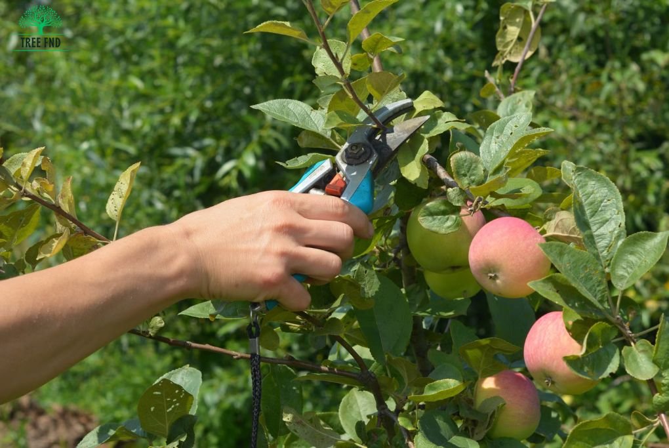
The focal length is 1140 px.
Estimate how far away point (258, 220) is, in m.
0.810
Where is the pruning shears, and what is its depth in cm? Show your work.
Location: (358, 165)
Endpoints: (252, 311), (410, 101)
Size in the image = sqrt((410 - 252)^2 + (311 - 101)^2) = 263 px
Real size: about 20.5 cm
Distance from the camera = focal length * real size / size in the image = 1140 * 20.5 / 263 = 88.9 cm
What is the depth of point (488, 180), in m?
0.846
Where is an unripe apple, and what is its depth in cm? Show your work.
Location: (507, 257)
Endpoints: (495, 219), (521, 296)
Size in the image = sqrt((521 - 495)^2 + (296 - 219)^2) = 81 px
Real size: about 6.1 cm
Distance from the camera = focal length * real size / size in the image = 1140 * 6.1 / 81 = 85.9 cm
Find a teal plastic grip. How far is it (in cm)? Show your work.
Location: (356, 200)
Endpoints: (265, 305), (370, 172)
Size in the image = sqrt((370 - 265)^2 + (305 - 172)^2) = 169 px
Real size: about 13.1 cm
Distance from the camera = focal length * real size / size in the image = 1140 * 13.1 / 169 = 88.4 cm
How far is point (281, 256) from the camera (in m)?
0.807
